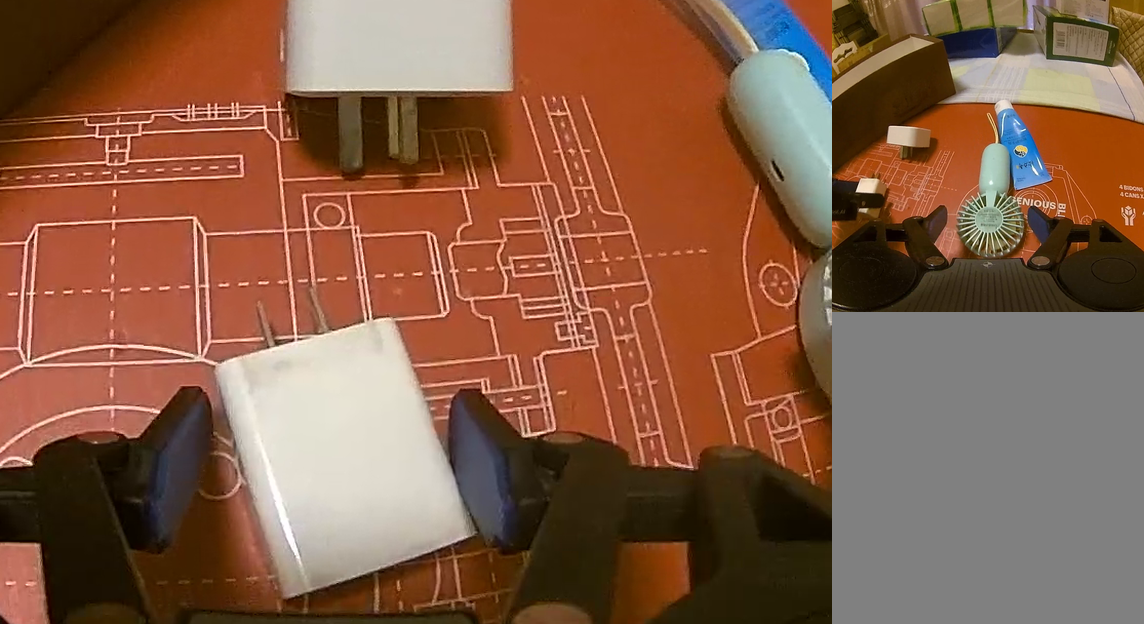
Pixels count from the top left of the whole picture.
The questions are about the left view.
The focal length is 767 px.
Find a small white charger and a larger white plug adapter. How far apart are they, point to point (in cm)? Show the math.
Small white charger: at (339, 439), depth ≈ 14.2 cm
Larger white plug adapter: at (398, 44), depth ≈ 17.5 cm
Gap across the image ≈ 8.4 cm
Depth gap = 17.5 − 14.2 = 3.3 cm
Straight-line distance = √(gap across the image² + depth gap²) = √(8.4² + 3.3²) = 9.0 cm
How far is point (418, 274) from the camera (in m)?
0.196
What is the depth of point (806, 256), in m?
0.211
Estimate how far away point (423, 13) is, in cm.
17.6
